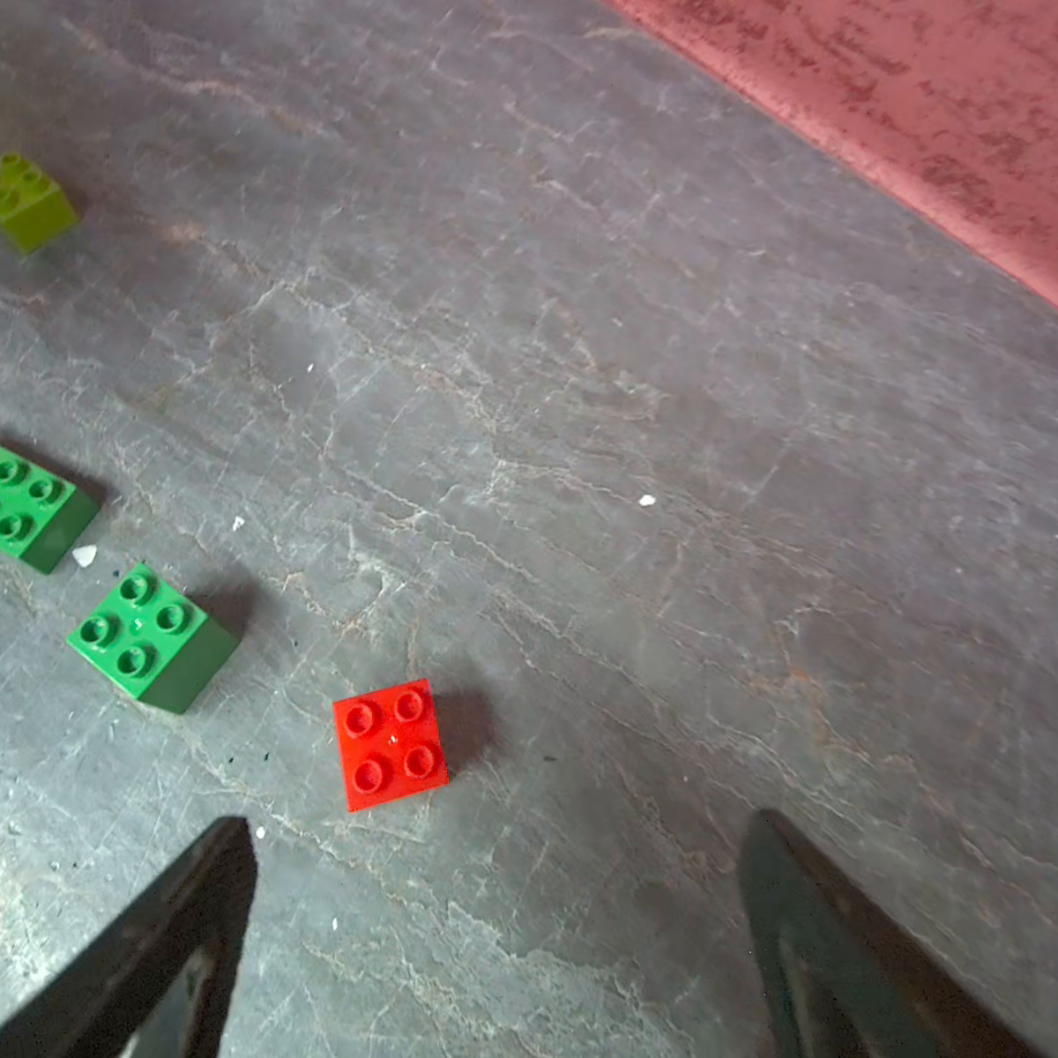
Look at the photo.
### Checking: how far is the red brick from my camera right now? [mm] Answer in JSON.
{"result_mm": 189}

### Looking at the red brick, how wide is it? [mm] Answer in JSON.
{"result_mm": 32}

